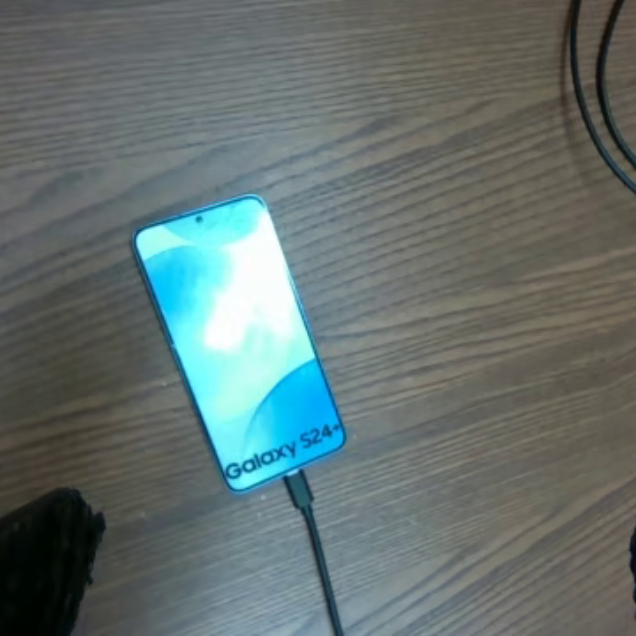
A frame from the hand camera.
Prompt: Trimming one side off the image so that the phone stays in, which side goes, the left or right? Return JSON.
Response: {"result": "right"}

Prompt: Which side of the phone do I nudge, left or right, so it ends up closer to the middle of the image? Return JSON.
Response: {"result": "left"}

